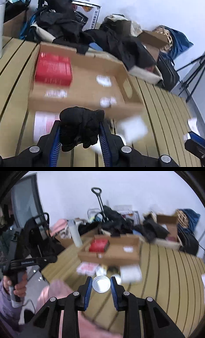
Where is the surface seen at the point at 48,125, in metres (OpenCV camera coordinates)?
(-0.114, 0.089, 0.261)

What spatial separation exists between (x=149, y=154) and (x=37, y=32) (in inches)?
26.35

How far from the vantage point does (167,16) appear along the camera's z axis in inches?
37.73

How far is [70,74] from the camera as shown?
1.231ft

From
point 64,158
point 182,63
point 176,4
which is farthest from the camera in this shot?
point 182,63

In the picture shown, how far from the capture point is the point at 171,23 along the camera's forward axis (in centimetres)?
100.1

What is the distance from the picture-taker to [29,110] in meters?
0.28

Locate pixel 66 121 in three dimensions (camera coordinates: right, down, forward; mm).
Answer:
(-30, 33, 109)

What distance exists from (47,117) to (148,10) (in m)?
1.05

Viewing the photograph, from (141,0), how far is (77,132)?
1.08 meters

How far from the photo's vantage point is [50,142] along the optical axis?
0.275 feet

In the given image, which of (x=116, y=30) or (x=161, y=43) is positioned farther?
(x=116, y=30)

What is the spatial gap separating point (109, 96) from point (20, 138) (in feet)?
0.98

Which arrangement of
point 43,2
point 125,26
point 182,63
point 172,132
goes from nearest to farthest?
point 172,132 < point 43,2 < point 125,26 < point 182,63

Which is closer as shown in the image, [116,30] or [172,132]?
[172,132]

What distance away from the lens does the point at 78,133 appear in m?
0.11

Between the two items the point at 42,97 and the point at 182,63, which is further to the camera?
the point at 182,63

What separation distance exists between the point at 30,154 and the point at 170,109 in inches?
26.47

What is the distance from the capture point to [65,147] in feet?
0.38

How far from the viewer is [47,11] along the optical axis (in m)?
0.59

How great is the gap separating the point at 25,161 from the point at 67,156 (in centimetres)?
22.3

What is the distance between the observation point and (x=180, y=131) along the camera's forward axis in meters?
0.52

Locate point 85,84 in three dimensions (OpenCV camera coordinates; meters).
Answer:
(-0.054, 0.002, 0.431)
